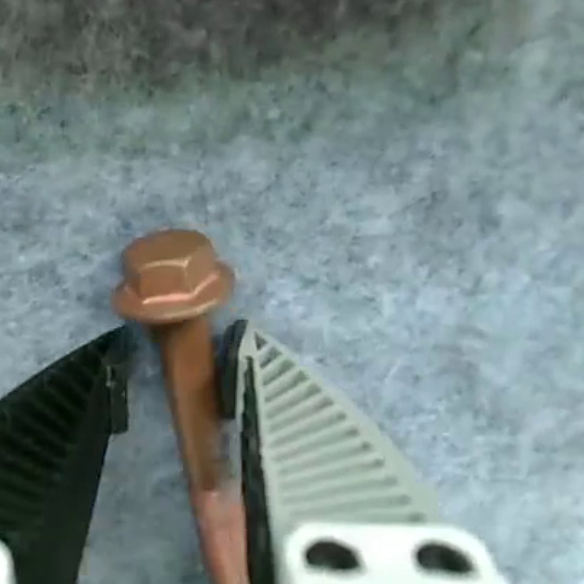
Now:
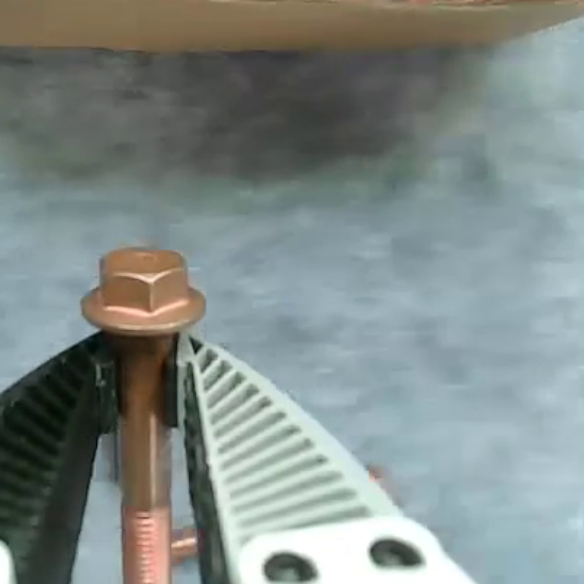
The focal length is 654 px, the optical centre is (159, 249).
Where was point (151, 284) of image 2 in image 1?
moved
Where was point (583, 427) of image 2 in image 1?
out of view
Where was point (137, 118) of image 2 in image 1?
out of view
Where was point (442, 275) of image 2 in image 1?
[508, 256]
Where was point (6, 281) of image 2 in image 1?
out of view
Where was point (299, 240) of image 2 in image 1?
[244, 198]
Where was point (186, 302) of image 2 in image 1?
moved
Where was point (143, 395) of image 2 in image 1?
moved
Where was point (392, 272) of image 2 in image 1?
[416, 253]
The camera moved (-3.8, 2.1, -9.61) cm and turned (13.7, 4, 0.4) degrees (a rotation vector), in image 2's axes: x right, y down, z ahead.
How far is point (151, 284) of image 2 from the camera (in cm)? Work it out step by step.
Same point in image 1: it moved, so can't triangulate
Depth ≈ 10.9 cm
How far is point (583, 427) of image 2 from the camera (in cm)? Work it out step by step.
Same point in image 1: out of view, so can't triangulate
Depth ≈ 22.4 cm
